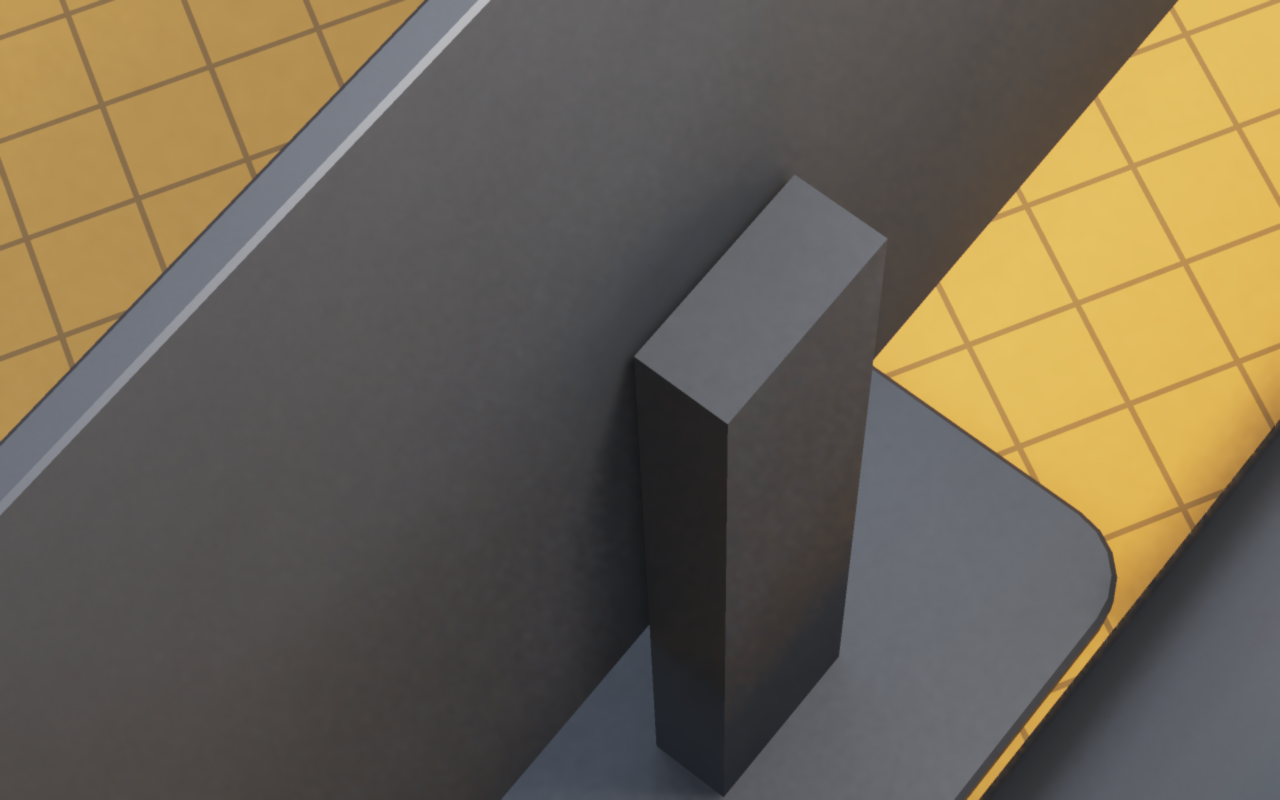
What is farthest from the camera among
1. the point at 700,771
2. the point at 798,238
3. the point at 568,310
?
the point at 700,771

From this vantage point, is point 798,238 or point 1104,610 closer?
point 798,238

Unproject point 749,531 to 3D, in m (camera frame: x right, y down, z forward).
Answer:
(0.025, 0.031, 0.695)

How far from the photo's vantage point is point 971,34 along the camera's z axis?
70.0 cm

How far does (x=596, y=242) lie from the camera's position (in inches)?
22.45

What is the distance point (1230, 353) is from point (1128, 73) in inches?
4.08

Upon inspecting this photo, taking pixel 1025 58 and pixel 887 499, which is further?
pixel 887 499

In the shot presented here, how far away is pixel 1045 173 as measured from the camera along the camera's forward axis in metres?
0.960

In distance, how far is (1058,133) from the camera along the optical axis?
0.836 metres

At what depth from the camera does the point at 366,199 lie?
469 millimetres

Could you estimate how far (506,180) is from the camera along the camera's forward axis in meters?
0.513

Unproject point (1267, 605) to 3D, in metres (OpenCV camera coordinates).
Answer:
(0.086, 0.028, 0.409)

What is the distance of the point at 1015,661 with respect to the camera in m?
0.883

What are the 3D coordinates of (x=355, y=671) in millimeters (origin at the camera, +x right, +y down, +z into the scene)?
(-58, 55, 606)

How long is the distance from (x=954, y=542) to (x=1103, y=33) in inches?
6.72

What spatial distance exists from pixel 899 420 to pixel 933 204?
0.158 metres

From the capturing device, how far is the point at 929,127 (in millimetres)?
719

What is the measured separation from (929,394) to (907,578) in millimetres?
66

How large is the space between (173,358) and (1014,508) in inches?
19.44

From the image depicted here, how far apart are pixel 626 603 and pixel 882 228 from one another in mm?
114

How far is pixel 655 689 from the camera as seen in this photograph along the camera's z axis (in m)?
0.826

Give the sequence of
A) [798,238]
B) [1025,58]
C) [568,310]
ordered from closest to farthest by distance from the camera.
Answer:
1. [568,310]
2. [798,238]
3. [1025,58]

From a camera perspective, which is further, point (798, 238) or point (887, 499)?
point (887, 499)
